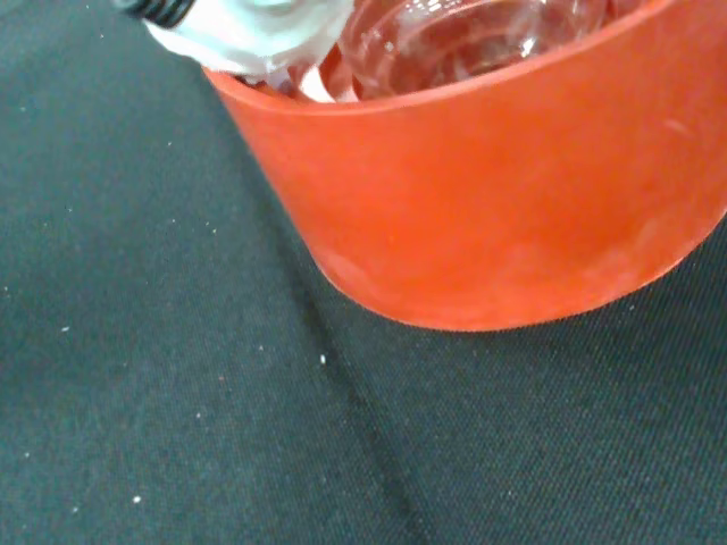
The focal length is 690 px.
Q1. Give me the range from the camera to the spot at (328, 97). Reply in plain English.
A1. 12.9 centimeters.

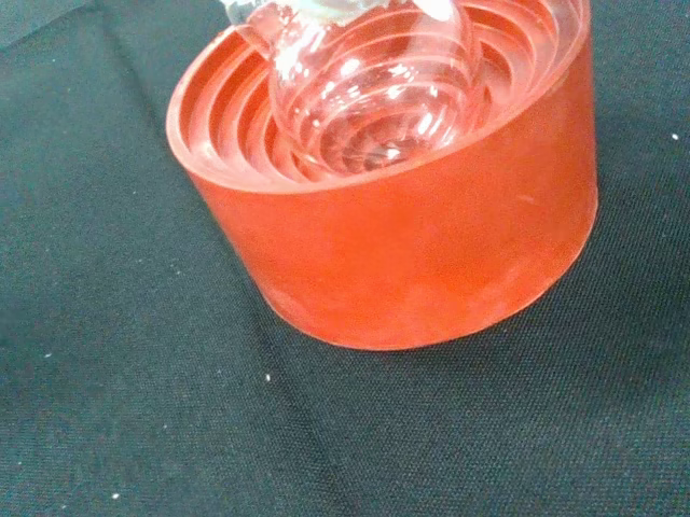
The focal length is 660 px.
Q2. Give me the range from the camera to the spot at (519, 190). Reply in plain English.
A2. 12.6 centimeters.

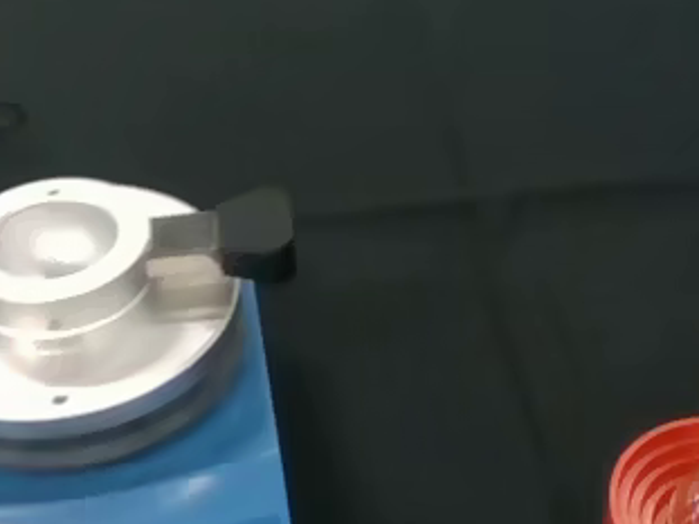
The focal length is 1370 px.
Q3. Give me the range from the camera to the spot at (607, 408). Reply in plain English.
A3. 62.6 centimeters.

